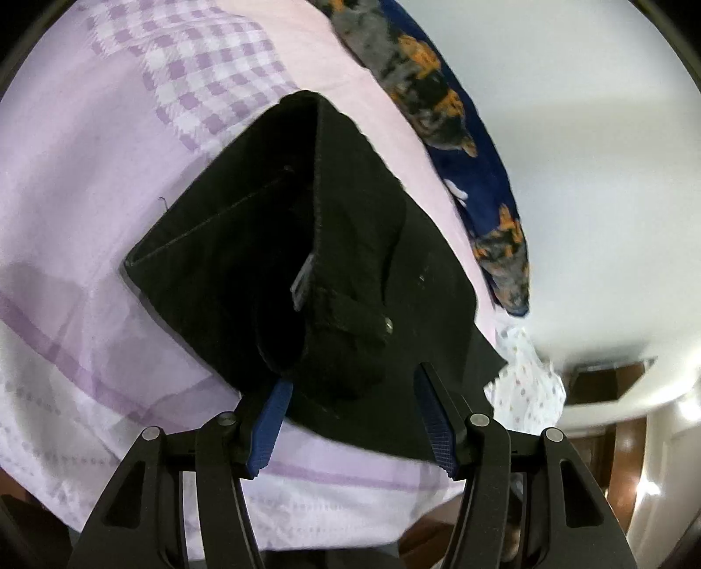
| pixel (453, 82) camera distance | 310 mm |
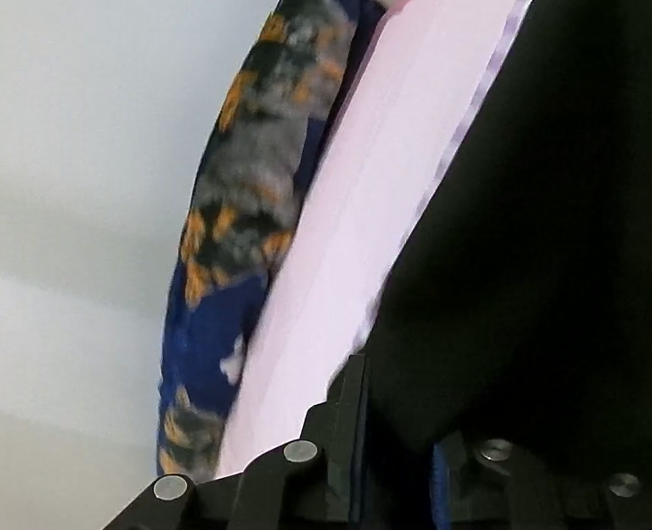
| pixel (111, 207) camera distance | 591 mm |
